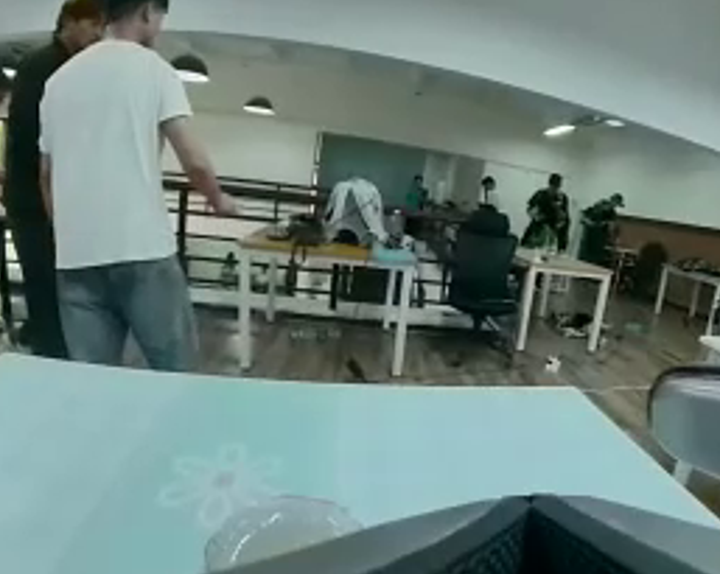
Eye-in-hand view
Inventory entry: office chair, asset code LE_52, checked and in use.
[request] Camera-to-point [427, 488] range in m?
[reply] 0.50 m
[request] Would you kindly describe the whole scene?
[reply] This is a large indoor room with a wooden-looking floor, several white-legged tables and a black office chair. Two people stand at the left, one in a white T-shirt and jeans and the other in dark clothes, and more people are visible in the background. A pale blue-green surface with a flower design fills the foreground, with a clear round object near the bottom edge.
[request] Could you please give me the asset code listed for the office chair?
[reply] LE_52
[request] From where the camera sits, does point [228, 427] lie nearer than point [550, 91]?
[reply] yes
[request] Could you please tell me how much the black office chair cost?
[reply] Sorry, the photo can't show that.
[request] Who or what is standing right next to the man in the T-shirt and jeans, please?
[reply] A person in dark clothes is standing next to him.
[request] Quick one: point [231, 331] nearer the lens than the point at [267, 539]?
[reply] no
